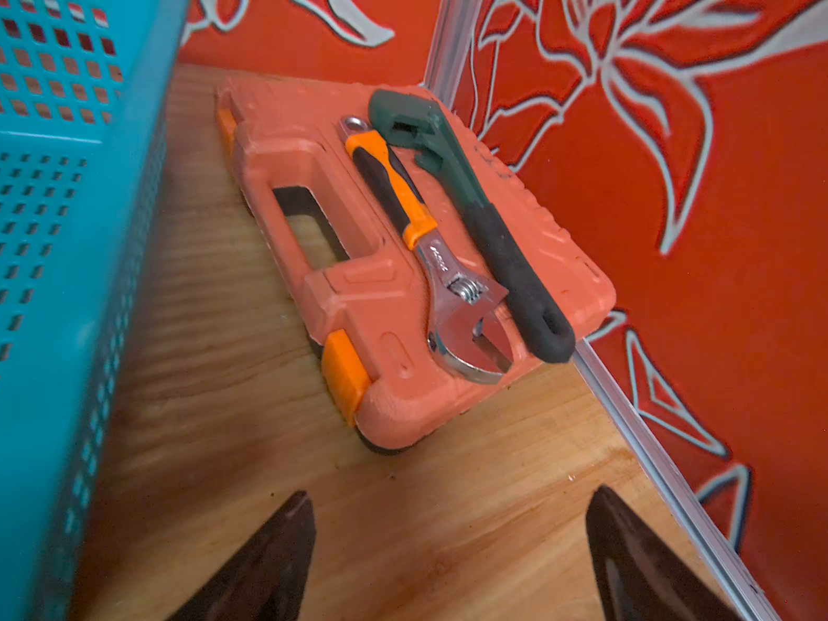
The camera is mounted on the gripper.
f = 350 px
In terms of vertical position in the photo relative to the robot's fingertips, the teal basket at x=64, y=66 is further up.
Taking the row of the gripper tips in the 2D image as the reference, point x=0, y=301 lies above it.
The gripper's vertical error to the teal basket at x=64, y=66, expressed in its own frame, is 115 mm up.
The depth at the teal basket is 219 mm.
